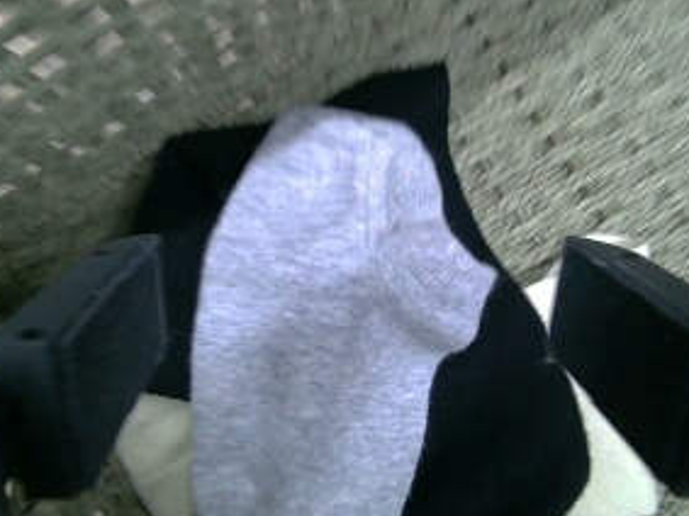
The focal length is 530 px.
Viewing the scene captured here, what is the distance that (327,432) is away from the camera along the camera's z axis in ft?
0.444

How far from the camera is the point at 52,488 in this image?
0.069 metres

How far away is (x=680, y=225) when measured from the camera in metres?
0.192

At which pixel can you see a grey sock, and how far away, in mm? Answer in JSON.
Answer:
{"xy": [332, 341], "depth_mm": 137}

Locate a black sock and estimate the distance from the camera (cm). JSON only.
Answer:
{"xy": [500, 451], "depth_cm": 15.1}

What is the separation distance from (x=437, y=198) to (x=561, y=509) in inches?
3.87

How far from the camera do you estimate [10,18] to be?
10.1 centimetres

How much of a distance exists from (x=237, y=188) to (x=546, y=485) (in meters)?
0.123

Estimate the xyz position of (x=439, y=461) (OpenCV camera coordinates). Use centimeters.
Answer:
(2.7, 5.8, 14.9)

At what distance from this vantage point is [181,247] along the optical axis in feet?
0.516

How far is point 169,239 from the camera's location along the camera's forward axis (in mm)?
159

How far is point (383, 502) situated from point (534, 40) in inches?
6.53

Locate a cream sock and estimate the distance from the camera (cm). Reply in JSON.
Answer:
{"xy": [614, 475], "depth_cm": 16.4}

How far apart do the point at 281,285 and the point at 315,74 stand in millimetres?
90

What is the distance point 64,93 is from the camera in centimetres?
13.0

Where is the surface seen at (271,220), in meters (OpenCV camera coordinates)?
(-0.020, -0.010, 0.143)

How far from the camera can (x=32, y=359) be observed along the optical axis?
0.210ft

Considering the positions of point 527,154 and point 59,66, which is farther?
point 527,154

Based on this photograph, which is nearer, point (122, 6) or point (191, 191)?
point (122, 6)
